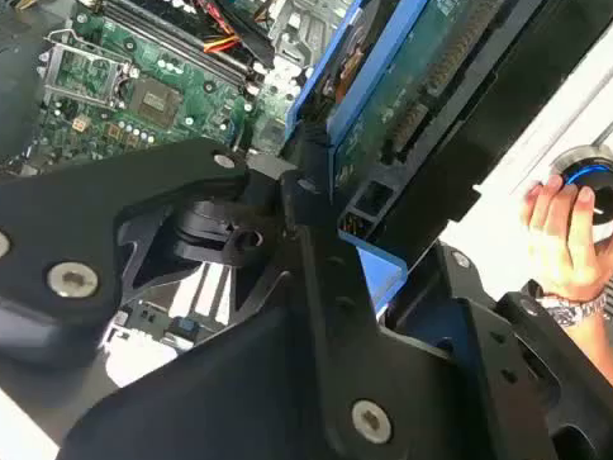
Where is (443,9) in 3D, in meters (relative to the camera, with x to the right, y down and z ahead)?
(0.030, -0.048, 0.107)

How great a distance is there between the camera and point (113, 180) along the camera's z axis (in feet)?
0.285

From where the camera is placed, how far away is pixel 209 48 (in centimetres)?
36.8

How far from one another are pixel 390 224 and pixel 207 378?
0.068 meters

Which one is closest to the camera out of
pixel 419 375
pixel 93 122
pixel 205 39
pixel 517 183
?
pixel 419 375

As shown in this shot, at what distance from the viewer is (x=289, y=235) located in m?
0.099

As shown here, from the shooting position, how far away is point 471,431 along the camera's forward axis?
7.5cm

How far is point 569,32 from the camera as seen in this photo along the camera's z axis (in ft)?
0.306

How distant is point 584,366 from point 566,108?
1.413 ft

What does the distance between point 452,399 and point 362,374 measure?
0.070 ft

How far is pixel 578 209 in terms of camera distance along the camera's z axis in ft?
1.469

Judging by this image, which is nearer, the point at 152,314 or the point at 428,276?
the point at 428,276

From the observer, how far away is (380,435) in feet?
0.207

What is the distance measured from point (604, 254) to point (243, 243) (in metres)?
0.493

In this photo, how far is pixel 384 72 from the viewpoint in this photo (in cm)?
12.7

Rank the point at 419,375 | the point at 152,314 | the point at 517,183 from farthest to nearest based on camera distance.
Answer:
1. the point at 517,183
2. the point at 152,314
3. the point at 419,375

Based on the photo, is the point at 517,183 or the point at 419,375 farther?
the point at 517,183

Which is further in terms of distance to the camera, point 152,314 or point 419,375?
point 152,314

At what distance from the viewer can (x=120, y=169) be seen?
0.297 ft

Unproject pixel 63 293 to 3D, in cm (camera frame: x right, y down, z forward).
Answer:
(-3.0, 0.8, 6.4)

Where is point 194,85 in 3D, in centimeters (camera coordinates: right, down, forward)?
(-10.1, -13.1, 45.0)

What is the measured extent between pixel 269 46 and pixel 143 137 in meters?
0.178

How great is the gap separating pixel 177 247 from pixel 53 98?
433mm
